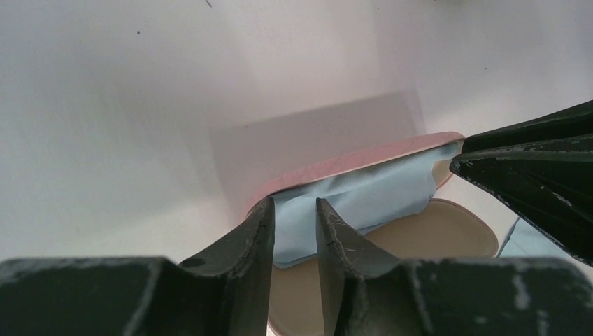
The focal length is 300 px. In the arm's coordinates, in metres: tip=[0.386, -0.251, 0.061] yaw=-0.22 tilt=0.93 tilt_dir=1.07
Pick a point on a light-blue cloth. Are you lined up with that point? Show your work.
Light-blue cloth: pixel (363, 192)
Where the gripper would land, going straight down: (288, 203)
Gap right in the image ~ 0.052 m
Gap up in the image ~ 0.004 m
Image right, in the arm's axes = (cos(yaw), sin(yaw)) = (cos(-0.22), sin(-0.22)) = (0.976, -0.218)
Image up, in the arm's axes = (-sin(yaw), cos(yaw)) = (0.218, 0.976)
Move = gap right * image right + gap up * image up = 0.052 * (0.976, -0.218) + 0.004 * (0.218, 0.976) = (0.052, -0.007) m
New position = tip + move = (0.386, -0.251) + (0.052, -0.007) = (0.438, -0.258) m
Length of the move = sqrt(0.052**2 + (-0.007)**2) = 0.052 m
Lined up (within 0.02 m)? 0.052 >= 0.02, so no
